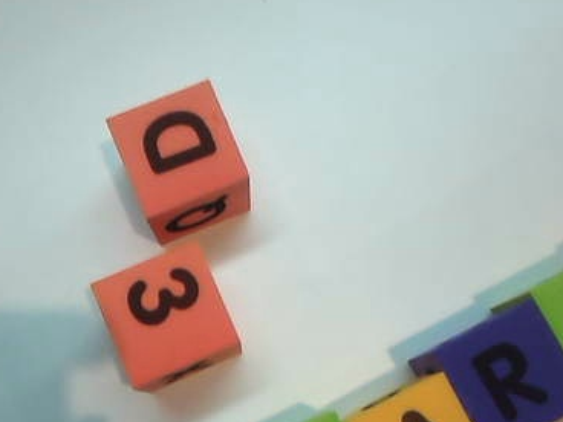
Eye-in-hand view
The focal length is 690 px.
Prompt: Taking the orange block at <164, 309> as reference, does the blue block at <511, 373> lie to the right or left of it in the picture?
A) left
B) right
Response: B

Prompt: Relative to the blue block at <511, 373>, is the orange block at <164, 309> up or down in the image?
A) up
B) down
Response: A

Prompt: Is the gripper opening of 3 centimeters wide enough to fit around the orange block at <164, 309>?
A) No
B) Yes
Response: A

